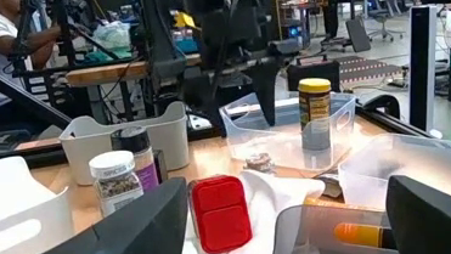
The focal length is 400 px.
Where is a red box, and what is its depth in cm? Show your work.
Location: (219, 205)
Opposite edges: (212, 177), (228, 251)
Size in pixels = sqrt((228 - 212)^2 + (251 - 177)^2) = 76 px
Physical size ≈ 6.9 cm
Depth = focal length * physical size / size in pixels = 400 * 6.9 / 76 = 36.3 cm
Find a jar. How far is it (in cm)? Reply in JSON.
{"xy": [117, 181], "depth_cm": 39.9}
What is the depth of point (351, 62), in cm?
478.1
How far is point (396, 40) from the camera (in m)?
4.984
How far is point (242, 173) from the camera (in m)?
0.438
